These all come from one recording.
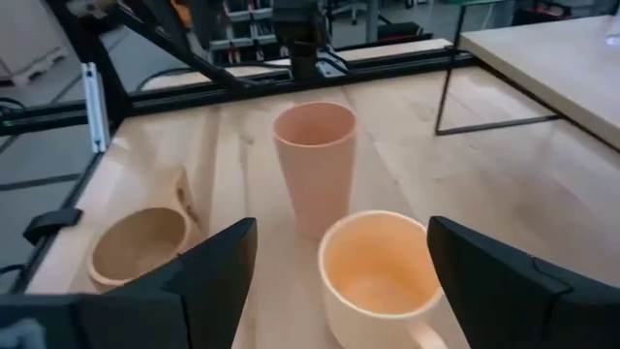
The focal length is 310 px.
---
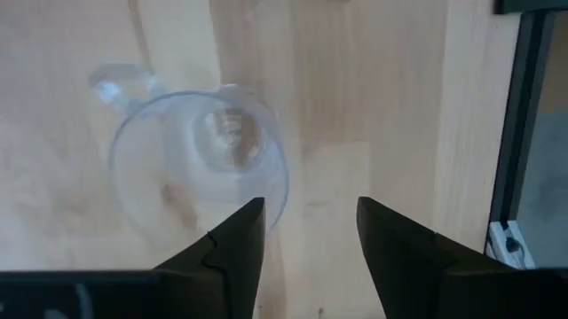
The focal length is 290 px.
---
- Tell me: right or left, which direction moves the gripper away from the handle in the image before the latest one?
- left
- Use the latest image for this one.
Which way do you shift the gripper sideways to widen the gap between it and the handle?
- right
